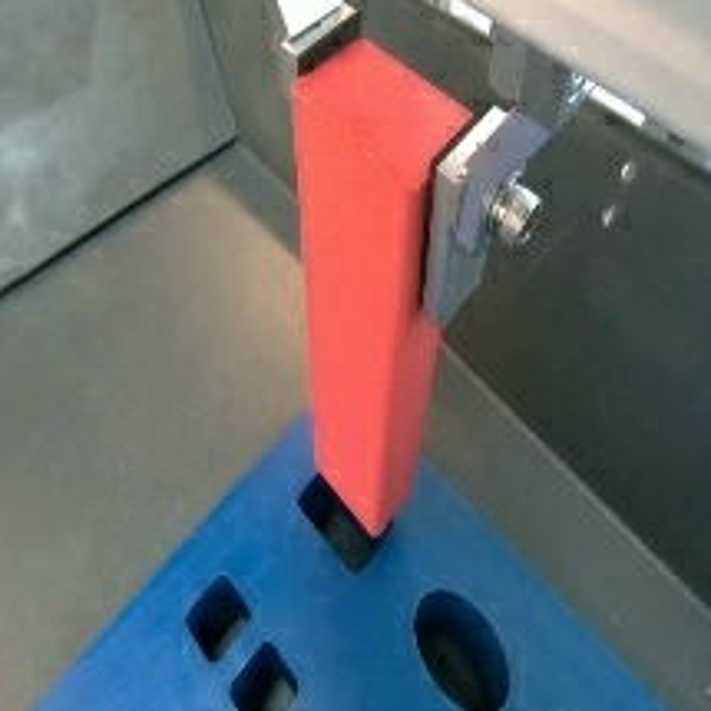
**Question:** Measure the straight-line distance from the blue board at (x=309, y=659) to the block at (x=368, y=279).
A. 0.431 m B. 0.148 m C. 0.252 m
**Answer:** B

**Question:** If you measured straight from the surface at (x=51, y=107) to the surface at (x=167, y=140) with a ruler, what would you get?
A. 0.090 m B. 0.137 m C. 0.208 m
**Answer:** A

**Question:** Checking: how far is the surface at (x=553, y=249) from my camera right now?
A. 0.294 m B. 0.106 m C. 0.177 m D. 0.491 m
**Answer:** A

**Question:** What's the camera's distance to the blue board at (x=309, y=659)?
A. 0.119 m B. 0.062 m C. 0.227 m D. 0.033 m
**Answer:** C

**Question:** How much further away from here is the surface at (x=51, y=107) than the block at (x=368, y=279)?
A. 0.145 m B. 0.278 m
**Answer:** B

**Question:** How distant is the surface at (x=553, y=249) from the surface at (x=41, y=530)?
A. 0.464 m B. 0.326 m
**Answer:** B

